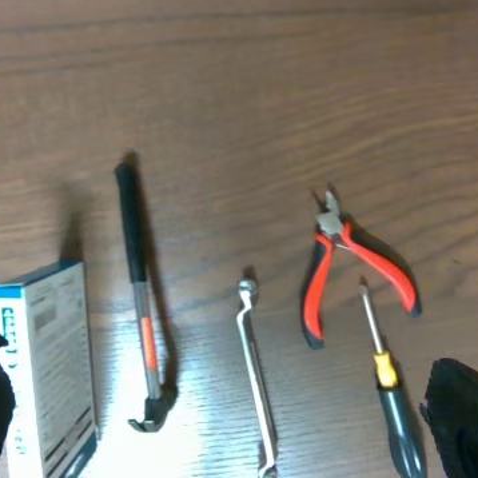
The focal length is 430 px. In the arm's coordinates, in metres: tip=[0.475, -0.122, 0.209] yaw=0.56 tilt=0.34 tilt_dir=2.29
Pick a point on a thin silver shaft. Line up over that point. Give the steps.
Thin silver shaft: pixel (366, 291)
Spot straight below the gripper: (233, 256)
Gap right in the picture ≈ 0.095 m
Gap up in the picture ≈ -0.023 m
Picture right, in the arm's axes = (cos(yaw), sin(yaw)) = (cos(0.56), sin(0.56)) = (0.847, 0.531)
Picture up, in the arm's axes = (-sin(yaw), cos(yaw)) = (-0.531, 0.847)
Move = gap right × picture right + gap up × picture up = 0.095 × (0.847, 0.531) + (-0.023) × (-0.531, 0.847) = (0.093, 0.031) m
New position = tip + move = (0.475, -0.122) + (0.093, 0.031) = (0.568, -0.091) m
Length of the move = √(0.093² + 0.031²) = 0.098 m
Lined up to begin with (within 0.02 m)? 0.098 ≥ 0.02, so no
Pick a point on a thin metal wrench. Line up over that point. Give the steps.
Thin metal wrench: pixel (247, 285)
Spot straight below the gripper: (233, 256)
Gap right in the picture ≈ 0.011 m
Gap up in the picture ≈ -0.020 m
Picture right, in the arm's axes = (cos(yaw), sin(yaw)) = (cos(0.56), sin(0.56)) = (0.847, 0.531)
Picture up, in the arm's axes = (-sin(yaw), cos(yaw)) = (-0.531, 0.847)
Move = gap right × picture right + gap up × picture up = 0.011 × (0.847, 0.531) + (-0.020) × (-0.531, 0.847) = (0.020, -0.011) m
New position = tip + move = (0.475, -0.122) + (0.020, -0.011) = (0.495, -0.133) m
Length of the move = √(0.020² + (-0.011)²) = 0.023 m
Lined up to begin with (within 0.02 m)? 0.023 ≥ 0.02, so no
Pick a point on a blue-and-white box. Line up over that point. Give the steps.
Blue-and-white box: pixel (39, 299)
Spot straight below the gripper: (233, 256)
Gap right in the picture ≈ -0.115 m
Gap up in the picture ≈ -0.020 m
Picture right, in the arm's axes = (cos(yaw), sin(yaw)) = (cos(0.56), sin(0.56)) = (0.847, 0.531)
Picture up, in the arm's axes = (-sin(yaw), cos(yaw)) = (-0.531, 0.847)
Move = gap right × picture right + gap up × picture up = -0.115 × (0.847, 0.531) + (-0.020) × (-0.531, 0.847) = (-0.087, -0.078) m
New position = tip + move = (0.475, -0.122) + (-0.087, -0.078) = (0.388, -0.200) m
Length of the move = √((-0.087)² + (-0.078)²) = 0.117 m
Lined up to begin with (within 0.02 m)? 0.117 ≥ 0.02, so no
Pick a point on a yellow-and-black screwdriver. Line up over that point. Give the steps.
Yellow-and-black screwdriver: pixel (403, 433)
Spot straight below the gripper: (233, 256)
Gap right in the picture ≈ 0.122 m
Gap up in the picture ≈ -0.120 m
Picture right, in the arm's axes = (cos(yaw), sin(yaw)) = (cos(0.56), sin(0.56)) = (0.847, 0.531)
Picture up, in the arm's axes = (-sin(yaw), cos(yaw)) = (-0.531, 0.847)
Move = gap right × picture right + gap up × picture up = 0.122 × (0.847, 0.531) + (-0.120) × (-0.531, 0.847) = (0.167, -0.037) m
New position = tip + move = (0.475, -0.122) + (0.167, -0.037) = (0.642, -0.159) m
Length of the move = √(0.167² + (-0.037)²) = 0.171 m
Lined up to begin with (within 0.02 m)? 0.171 ≥ 0.02, so no
